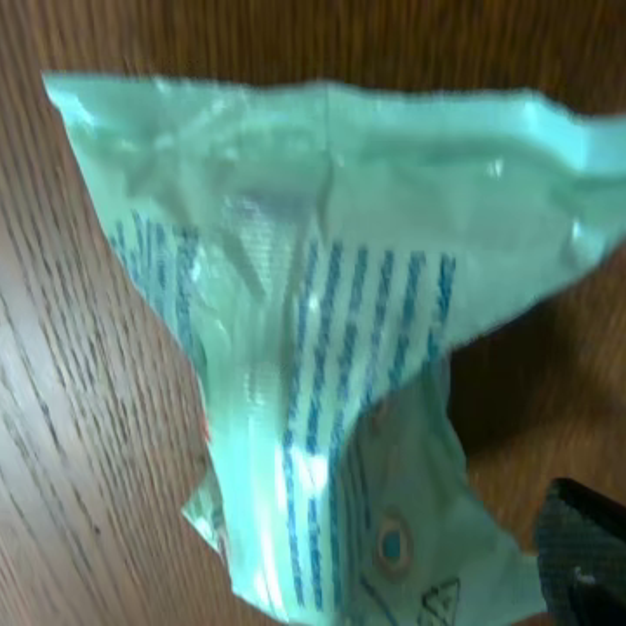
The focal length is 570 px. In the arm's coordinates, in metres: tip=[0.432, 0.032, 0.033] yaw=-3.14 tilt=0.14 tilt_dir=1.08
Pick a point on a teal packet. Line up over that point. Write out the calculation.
Teal packet: at (343, 223)
Spot straight below the gripper: (256, 514)
Gap right in the picture ≈ 0.010 m
Gap up in the picture ≈ 0.052 m
Picture right, in the arm's axes = (cos(yaw), sin(yaw)) = (cos(-3.14), sin(-3.14)) = (-1.000, -0.002)
Picture up, in the arm's axes = (-sin(yaw), cos(yaw)) = (0.002, -1.000)
Move = gap right × picture right + gap up × picture up = 0.010 × (-1.000, -0.002) + 0.052 × (0.002, -1.000) = (-0.010, -0.052) m
New position = tip + move = (0.432, 0.032) + (-0.010, -0.052) = (0.422, -0.020) m
Distance to move = √((-0.010)² + (-0.052)²) = 0.053 m
Lined up before the move (within 0.02 m)? 0.053 ≥ 0.02, so no
